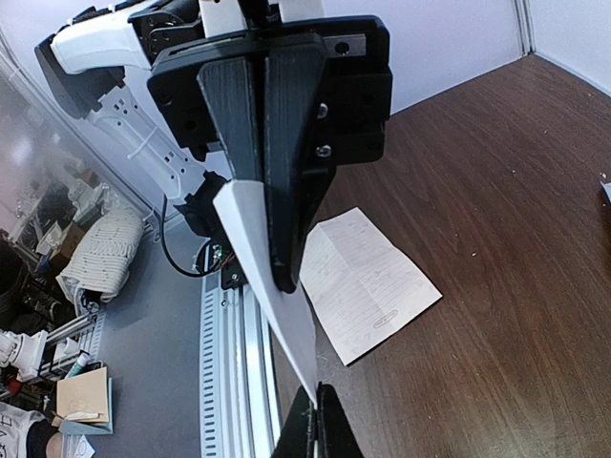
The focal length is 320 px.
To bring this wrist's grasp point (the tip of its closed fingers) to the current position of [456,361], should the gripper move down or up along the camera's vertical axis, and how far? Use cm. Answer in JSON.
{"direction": "down", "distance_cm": 8.7}

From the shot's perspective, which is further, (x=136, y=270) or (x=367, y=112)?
(x=136, y=270)

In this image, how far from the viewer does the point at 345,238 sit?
457 millimetres

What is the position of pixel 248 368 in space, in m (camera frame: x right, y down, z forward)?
(-0.083, 0.192, 0.405)

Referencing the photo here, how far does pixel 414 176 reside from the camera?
48.6 cm

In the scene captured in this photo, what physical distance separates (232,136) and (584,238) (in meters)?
0.410

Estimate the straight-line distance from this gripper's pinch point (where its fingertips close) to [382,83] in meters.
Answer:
0.123

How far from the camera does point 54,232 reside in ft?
7.808

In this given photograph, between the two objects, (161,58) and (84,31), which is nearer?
(161,58)

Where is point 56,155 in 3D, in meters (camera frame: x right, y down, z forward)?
(-1.003, -0.285, 0.990)

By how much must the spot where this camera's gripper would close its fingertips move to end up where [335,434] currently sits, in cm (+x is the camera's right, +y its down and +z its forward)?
(0.4, -0.6, -2.8)

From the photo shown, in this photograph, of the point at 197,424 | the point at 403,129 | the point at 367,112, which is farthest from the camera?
the point at 403,129

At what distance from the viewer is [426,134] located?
1.754ft

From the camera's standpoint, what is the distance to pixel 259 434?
0.337 meters

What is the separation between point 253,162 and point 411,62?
0.643 metres

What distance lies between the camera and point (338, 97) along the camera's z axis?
5.06 inches

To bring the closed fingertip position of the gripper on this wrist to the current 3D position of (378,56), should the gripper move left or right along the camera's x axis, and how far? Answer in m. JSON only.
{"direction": "right", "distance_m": 0.027}

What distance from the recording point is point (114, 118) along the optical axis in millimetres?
353

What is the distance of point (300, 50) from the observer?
9.8 centimetres

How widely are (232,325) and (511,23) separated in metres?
0.854

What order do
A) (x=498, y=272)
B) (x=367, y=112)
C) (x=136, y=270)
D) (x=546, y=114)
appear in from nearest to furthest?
1. (x=367, y=112)
2. (x=498, y=272)
3. (x=546, y=114)
4. (x=136, y=270)

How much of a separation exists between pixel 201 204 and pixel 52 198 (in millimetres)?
3684

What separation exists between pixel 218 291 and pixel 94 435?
1.318ft

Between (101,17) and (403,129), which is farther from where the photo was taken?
(403,129)

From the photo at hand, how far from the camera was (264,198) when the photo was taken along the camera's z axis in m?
0.091

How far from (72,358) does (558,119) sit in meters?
1.105

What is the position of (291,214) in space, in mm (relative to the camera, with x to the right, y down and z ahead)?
(-5, -3, 88)
